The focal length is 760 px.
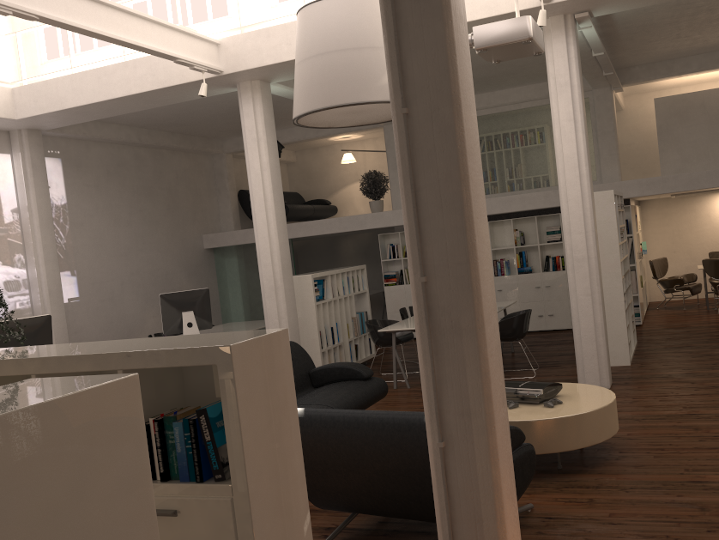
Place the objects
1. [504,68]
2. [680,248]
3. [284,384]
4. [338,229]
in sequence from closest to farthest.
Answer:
[284,384] < [504,68] < [338,229] < [680,248]

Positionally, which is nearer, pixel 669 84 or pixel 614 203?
pixel 614 203

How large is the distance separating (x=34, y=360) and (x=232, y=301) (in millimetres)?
15374

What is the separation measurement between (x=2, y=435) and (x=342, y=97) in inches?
220

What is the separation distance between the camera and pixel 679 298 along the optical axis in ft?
57.3

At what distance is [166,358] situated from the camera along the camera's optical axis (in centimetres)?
358

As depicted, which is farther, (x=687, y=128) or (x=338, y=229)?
(x=338, y=229)

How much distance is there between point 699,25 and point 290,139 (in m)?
9.64

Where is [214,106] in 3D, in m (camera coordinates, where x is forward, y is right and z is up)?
(15.10, -2.85, 3.22)

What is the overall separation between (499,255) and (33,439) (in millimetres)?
15046

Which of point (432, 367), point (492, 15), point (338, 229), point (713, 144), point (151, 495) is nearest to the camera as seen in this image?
point (151, 495)

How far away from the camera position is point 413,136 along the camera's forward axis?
14.0 feet

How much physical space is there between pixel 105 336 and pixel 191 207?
4.37 metres

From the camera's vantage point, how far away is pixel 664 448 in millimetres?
7299

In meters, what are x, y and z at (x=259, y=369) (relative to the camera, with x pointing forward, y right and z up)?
(3.64, -0.48, -0.48)

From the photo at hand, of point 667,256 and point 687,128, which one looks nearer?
point 687,128

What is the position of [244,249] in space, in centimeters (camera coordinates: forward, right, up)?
(1895, -285, 51)

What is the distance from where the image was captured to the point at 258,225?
39.1 feet

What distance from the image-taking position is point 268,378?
12.2ft

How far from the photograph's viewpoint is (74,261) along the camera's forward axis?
1494 centimetres

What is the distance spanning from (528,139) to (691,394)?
8627 millimetres

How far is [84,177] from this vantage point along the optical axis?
15.4 meters

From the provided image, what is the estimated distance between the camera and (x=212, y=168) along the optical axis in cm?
1960
